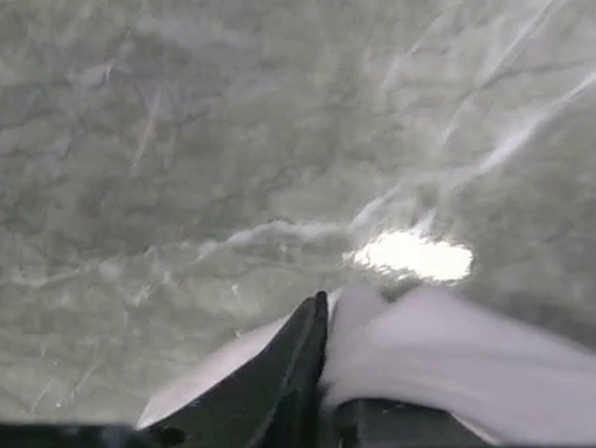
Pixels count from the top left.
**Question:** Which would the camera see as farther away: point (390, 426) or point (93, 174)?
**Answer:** point (93, 174)

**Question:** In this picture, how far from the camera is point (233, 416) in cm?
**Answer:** 8.4

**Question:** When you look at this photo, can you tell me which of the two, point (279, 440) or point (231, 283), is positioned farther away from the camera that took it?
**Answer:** point (231, 283)

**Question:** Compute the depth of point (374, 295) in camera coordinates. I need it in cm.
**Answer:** 20.3

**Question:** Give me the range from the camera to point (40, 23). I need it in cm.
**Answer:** 24.5

